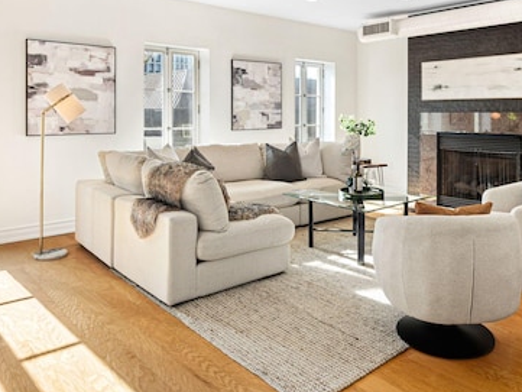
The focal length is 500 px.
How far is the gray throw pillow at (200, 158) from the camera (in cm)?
533.2
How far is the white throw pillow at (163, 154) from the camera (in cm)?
503.5
